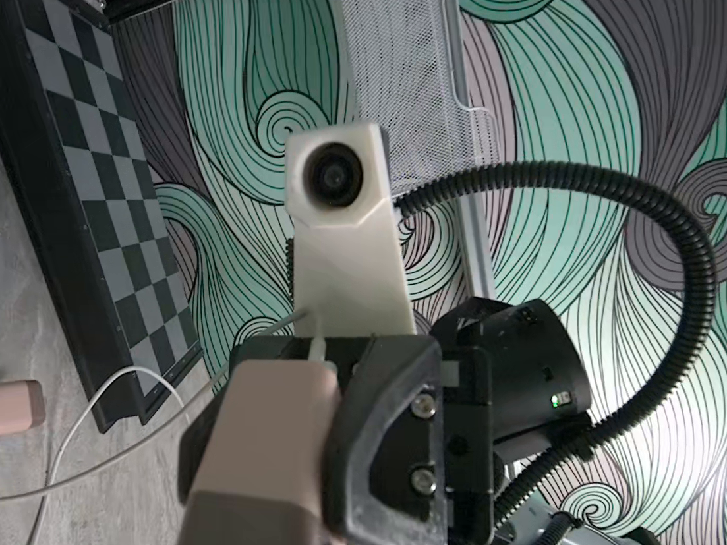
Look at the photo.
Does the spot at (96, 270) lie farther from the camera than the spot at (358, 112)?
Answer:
nope
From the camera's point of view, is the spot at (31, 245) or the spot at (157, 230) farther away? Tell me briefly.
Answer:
the spot at (157, 230)
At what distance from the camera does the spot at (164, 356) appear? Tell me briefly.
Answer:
Roughly 0.395 m.
